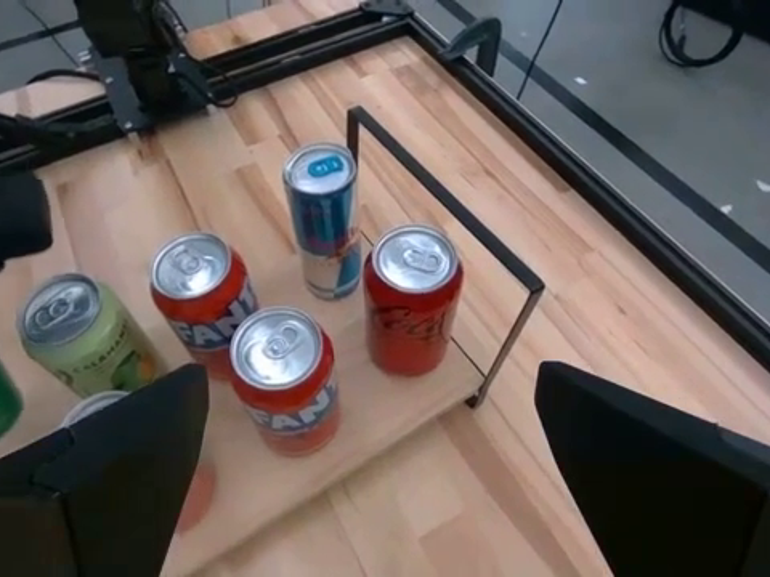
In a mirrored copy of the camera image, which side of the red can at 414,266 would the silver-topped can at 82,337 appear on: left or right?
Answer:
right
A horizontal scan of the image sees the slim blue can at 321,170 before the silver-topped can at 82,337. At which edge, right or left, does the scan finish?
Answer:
left
